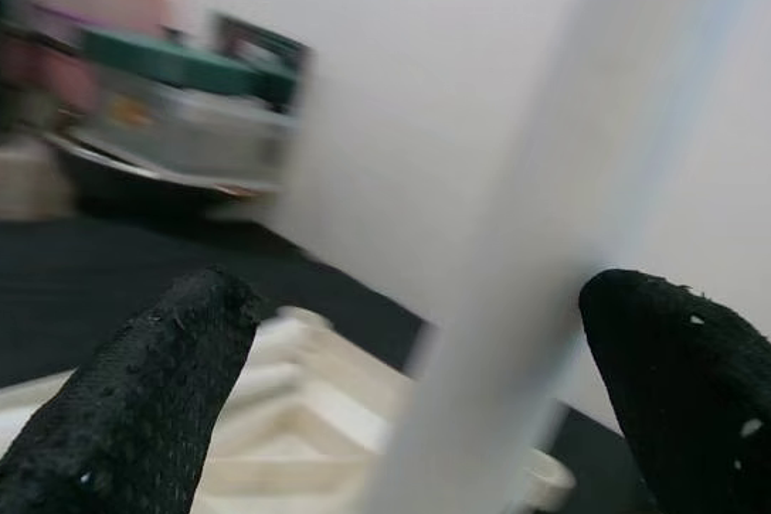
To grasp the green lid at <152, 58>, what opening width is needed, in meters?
Close to 0.053 m.
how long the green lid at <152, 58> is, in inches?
Roughly 9.8 in at its longest.
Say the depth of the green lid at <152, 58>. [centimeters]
81.1 cm.
